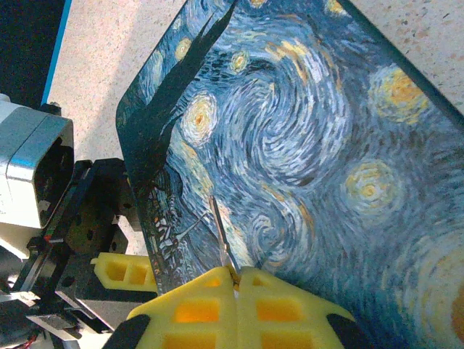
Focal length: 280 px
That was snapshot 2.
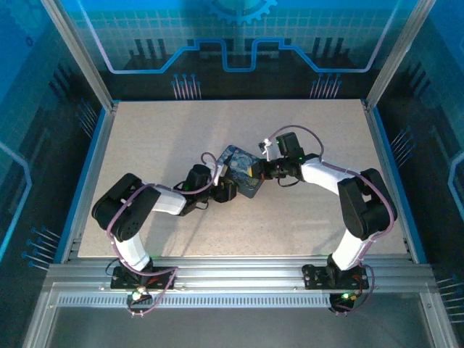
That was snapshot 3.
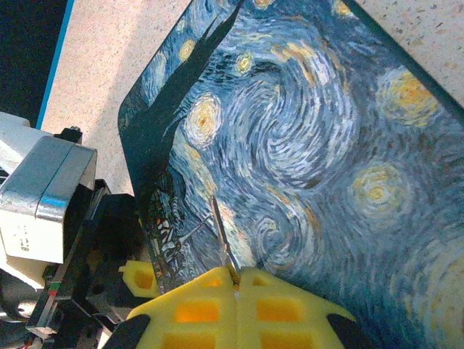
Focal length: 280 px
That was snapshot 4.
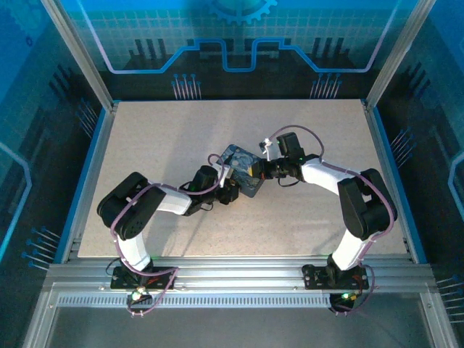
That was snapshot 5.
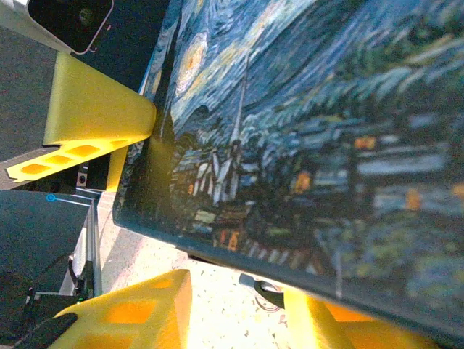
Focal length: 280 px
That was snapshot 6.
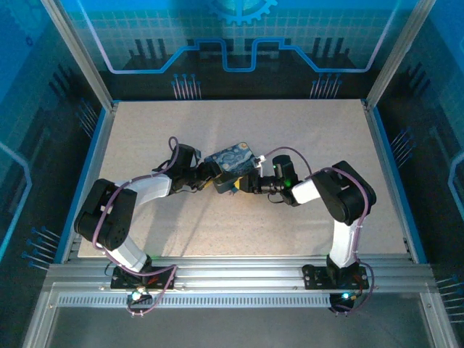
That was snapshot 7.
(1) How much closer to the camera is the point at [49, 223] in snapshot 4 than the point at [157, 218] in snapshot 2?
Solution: 0.023 metres.
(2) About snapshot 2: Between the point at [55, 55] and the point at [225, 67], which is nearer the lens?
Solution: The point at [225, 67].
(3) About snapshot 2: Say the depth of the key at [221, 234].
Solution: 0.105 metres.
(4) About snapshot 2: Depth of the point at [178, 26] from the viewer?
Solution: 0.139 metres.
